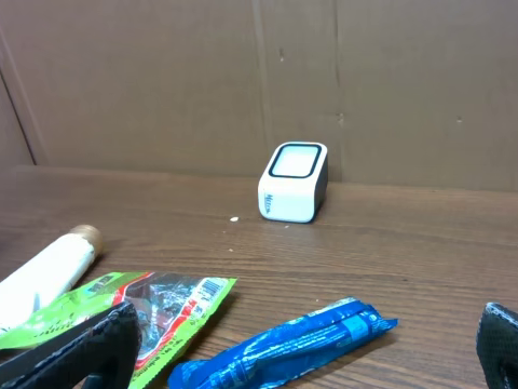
[request] If a tape measure were stretched from the blue wrapper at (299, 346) to the white tube, which way would it unroll in the image, left or right?
A: right B: left
[reply] B
[request] Judging by the camera image, is 'the gripper is not to the right of the white tube' false or true?
A: true B: false
[reply] B
